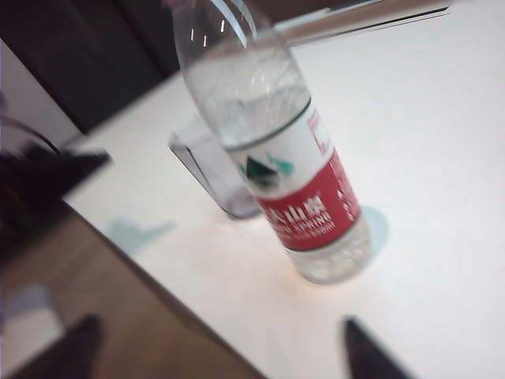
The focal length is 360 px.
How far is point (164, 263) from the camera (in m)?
0.38
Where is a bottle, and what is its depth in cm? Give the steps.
Location: (249, 92)
Edge pixels: (227, 153), (315, 107)
Size in pixels = √((315 - 227)² + (153 - 107)²) = 99 px
Actual size ≈ 5.7 cm
Depth = focal length × actual size / size in pixels = 360 × 5.7 / 99 = 20.7 cm
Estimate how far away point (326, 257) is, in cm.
24.8
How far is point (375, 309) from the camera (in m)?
0.23
